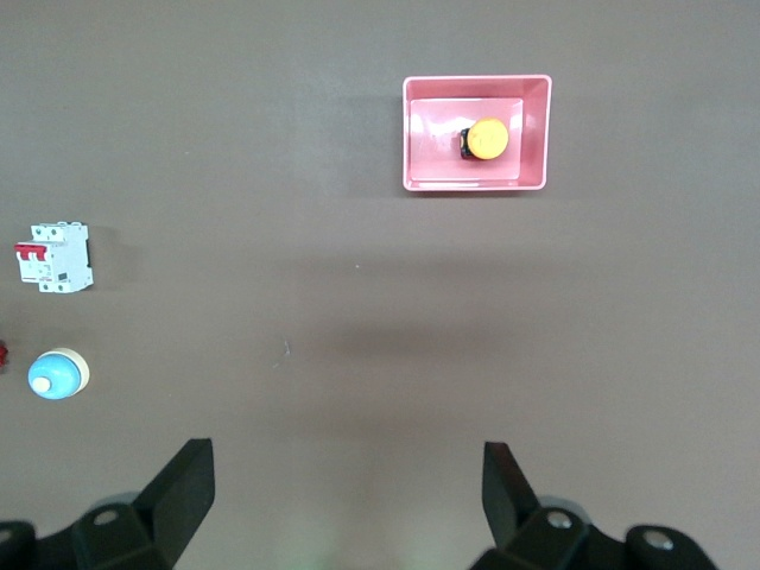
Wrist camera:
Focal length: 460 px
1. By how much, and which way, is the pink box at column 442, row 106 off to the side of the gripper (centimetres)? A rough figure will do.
8 centimeters to the right
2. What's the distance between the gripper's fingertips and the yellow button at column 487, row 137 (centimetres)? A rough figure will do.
approximately 36 centimeters
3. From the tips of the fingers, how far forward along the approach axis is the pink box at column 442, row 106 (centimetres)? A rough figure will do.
approximately 37 centimeters
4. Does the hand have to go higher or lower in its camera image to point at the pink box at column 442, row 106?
up
